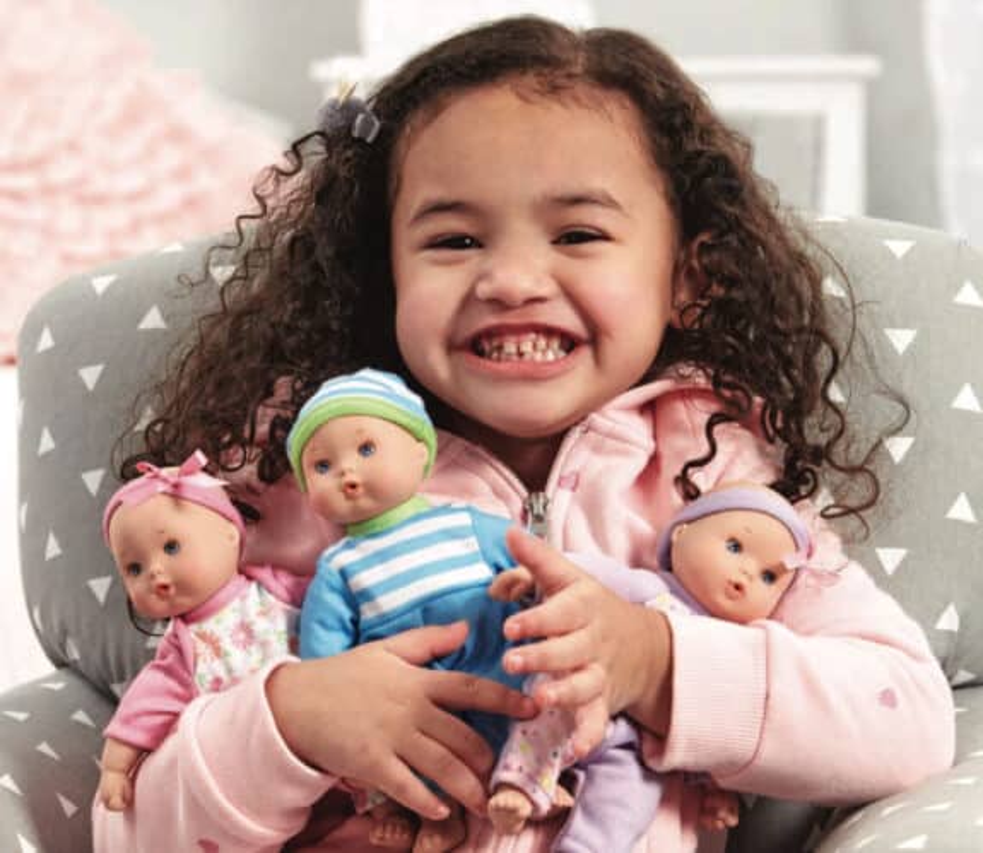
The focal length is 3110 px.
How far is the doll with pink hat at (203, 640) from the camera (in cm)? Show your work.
Opposite edges: (133, 477), (128, 807)
Actual size ≈ 11.6 cm
Apparent size = √((133 − 128)² + (807 − 477)²) = 330 px
Depth = focal length × actual size / apparent size = 3110 × 11.6 / 330 = 109.3 cm
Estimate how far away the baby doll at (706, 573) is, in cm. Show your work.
Opposite edges: (722, 485), (722, 828)
Actual size ≈ 11.8 cm
Apparent size = 828 − 485 = 343 px
Depth = focal length × actual size / apparent size = 3110 × 11.8 / 343 = 107.0 cm
